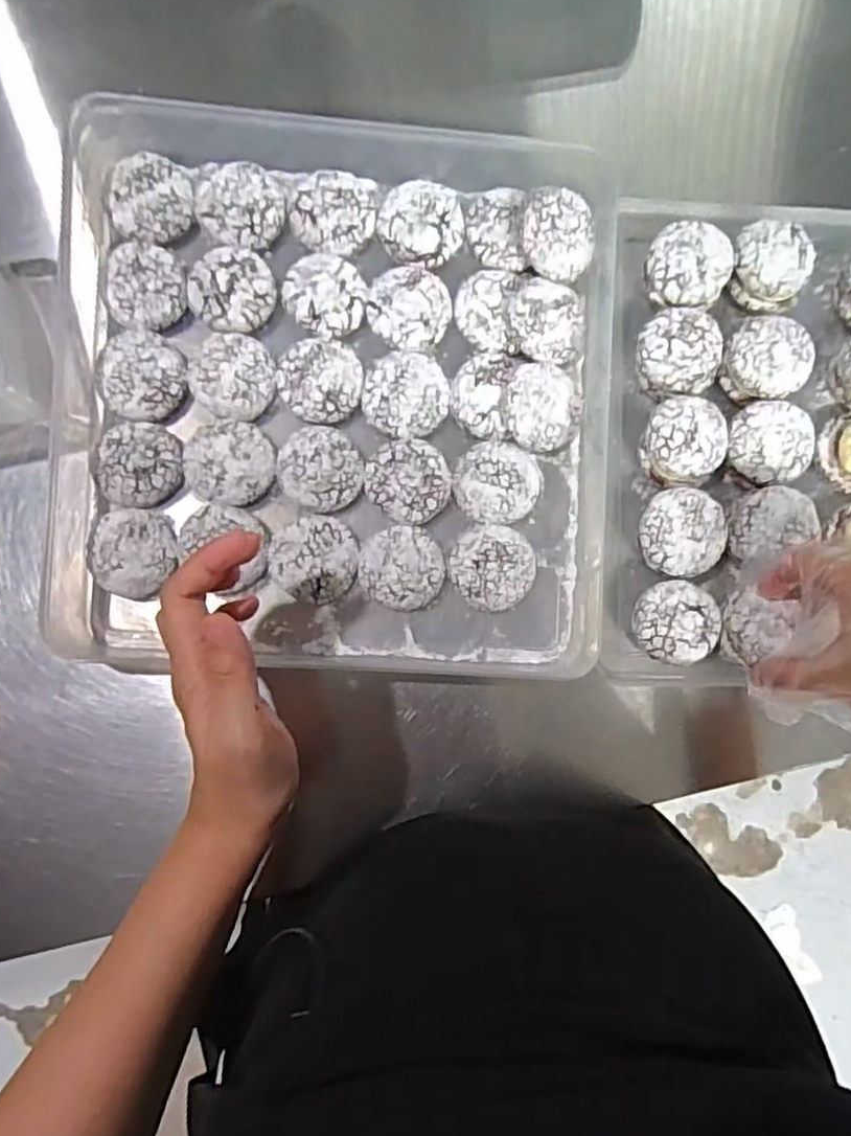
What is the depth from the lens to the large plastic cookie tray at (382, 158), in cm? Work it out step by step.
Edges: (326, 118), (326, 668)
True size across the view ~ 31.7 cm
Size in the image = 668 - 118 = 550 px
Focal length ~ 670 px
Depth = focal length * true size / size in the image = 670 * 31.7 / 550 = 38.6 cm
